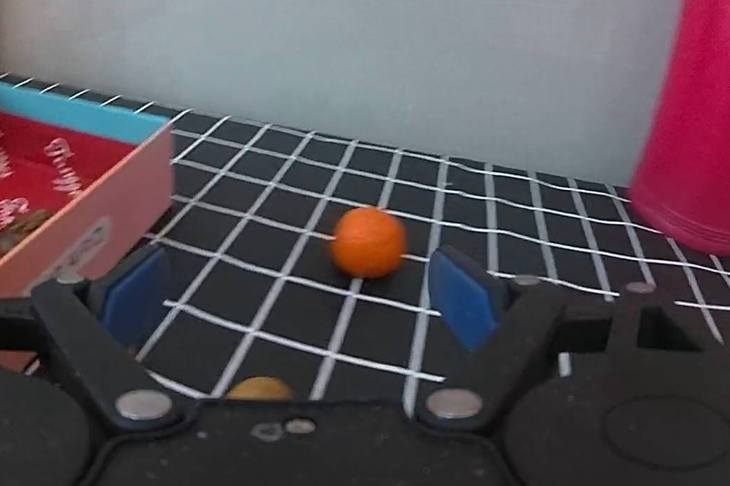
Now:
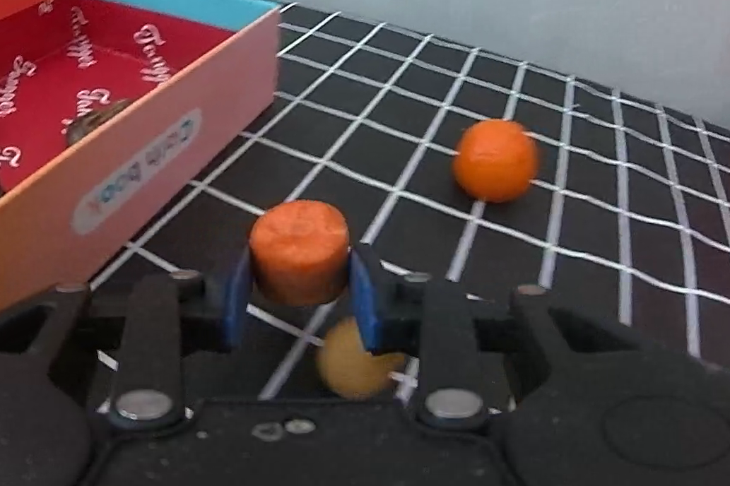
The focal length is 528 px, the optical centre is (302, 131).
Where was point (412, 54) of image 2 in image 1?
[295, 152]
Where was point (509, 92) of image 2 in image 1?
[385, 179]
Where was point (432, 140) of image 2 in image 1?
[314, 229]
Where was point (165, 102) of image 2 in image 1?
[81, 211]
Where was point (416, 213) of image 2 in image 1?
[300, 294]
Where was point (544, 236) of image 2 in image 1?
[417, 302]
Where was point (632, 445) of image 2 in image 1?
on the gripper
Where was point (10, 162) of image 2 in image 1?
out of view
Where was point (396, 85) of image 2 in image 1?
[280, 182]
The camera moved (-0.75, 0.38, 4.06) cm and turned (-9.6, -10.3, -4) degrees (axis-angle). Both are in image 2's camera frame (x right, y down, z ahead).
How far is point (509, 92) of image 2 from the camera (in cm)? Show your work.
Match in image 1: (385, 179)
Lens distortion: too large to triangulate
Estimated depth ~ 33.2 cm
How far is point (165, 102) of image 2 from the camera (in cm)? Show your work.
Match in image 1: (81, 211)
Lens distortion: too large to triangulate
Estimated depth ~ 19.3 cm
